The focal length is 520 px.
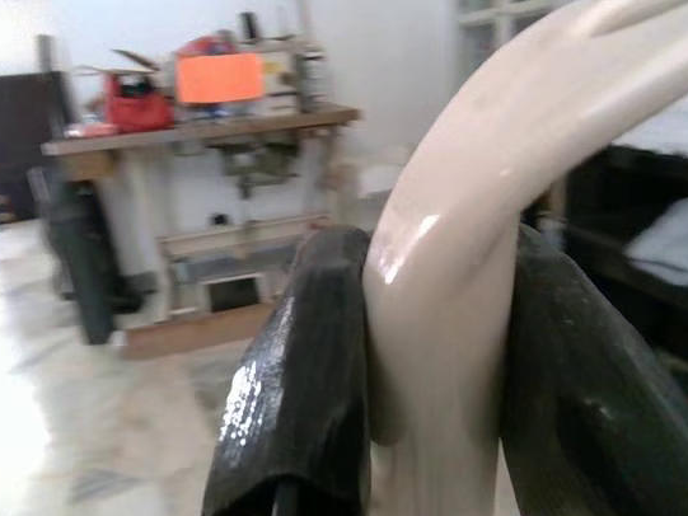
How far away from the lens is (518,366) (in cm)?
6.7

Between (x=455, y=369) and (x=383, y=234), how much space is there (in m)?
0.020

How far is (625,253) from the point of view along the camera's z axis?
1032mm

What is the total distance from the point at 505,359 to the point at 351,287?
23 mm

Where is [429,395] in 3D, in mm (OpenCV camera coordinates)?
(12, 18, 70)

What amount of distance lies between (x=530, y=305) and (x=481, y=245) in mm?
14

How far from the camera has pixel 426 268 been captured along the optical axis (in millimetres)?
61

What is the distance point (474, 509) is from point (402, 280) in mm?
50

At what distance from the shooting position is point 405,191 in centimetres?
6.5

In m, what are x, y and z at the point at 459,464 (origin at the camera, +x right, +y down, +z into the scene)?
(0.018, 0.031, 0.079)

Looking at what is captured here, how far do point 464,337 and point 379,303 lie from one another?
12 millimetres

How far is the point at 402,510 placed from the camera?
86 millimetres

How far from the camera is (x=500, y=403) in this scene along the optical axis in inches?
2.92

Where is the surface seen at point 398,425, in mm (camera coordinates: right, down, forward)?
(8, 24, 75)

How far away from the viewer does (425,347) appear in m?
0.066

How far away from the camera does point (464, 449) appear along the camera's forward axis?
7.7cm

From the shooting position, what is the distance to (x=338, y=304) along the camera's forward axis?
0.066 m
